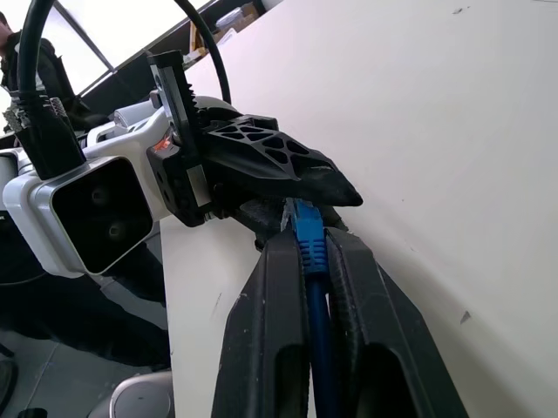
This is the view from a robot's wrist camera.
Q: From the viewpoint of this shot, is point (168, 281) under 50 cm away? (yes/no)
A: Yes.
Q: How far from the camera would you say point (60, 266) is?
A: About 14.2 cm.
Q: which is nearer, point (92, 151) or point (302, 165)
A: Going with point (302, 165).
